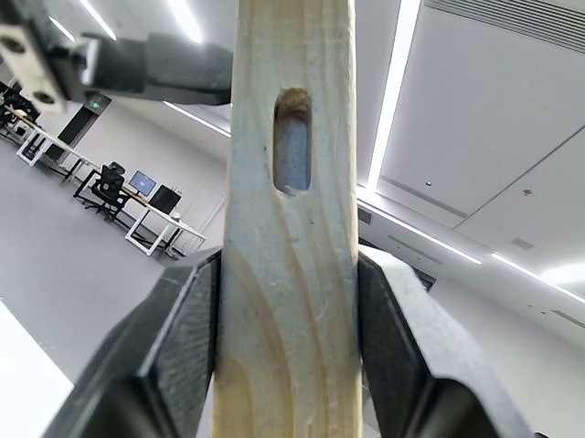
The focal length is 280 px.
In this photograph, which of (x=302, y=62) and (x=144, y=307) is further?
(x=302, y=62)

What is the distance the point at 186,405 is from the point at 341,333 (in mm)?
43

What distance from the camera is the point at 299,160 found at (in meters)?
0.091

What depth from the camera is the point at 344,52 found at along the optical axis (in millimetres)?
94

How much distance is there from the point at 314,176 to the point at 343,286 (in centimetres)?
3.5

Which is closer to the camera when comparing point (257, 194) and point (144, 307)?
point (144, 307)

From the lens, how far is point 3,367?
40.4cm

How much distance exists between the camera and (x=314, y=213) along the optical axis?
84mm

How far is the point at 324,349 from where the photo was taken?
0.078 m

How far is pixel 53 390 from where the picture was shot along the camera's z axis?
428mm

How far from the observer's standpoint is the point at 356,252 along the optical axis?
0.084 m

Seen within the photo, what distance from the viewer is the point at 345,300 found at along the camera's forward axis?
0.263 ft

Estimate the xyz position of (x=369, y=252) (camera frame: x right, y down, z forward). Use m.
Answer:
(0.024, 0.005, 0.085)

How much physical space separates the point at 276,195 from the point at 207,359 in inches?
1.97

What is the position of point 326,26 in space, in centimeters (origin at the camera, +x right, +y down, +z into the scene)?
(1.2, -7.1, 9.4)

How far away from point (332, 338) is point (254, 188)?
4.9 centimetres

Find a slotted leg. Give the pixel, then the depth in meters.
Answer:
(287, 228), 0.083 meters
